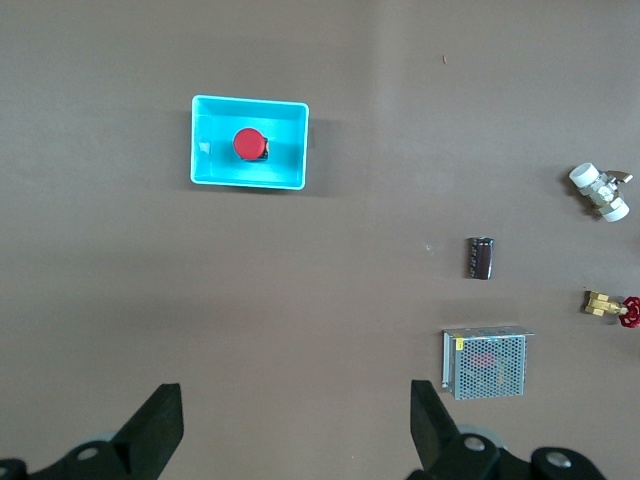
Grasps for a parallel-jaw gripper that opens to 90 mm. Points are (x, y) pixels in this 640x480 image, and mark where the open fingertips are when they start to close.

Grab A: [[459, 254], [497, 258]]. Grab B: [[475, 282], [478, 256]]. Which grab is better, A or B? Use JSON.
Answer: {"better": "A", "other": "finger_hits_object"}

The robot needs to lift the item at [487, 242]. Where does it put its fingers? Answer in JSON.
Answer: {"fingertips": [[462, 256], [495, 259]]}

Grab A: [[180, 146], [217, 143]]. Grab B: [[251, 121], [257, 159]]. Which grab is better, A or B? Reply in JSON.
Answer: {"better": "A", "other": "misses"}

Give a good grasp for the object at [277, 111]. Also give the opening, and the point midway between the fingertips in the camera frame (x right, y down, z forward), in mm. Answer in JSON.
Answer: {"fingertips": [[235, 123], [237, 88]], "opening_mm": 45, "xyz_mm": [-114, -182, 507]}

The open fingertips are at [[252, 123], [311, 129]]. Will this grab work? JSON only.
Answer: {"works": false, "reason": "slips"}

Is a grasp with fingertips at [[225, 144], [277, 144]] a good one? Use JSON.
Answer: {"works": true}

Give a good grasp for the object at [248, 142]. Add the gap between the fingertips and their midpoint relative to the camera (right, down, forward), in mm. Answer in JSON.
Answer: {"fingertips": [[235, 162], [268, 130]], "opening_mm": 60, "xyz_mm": [-93, -128, 507]}

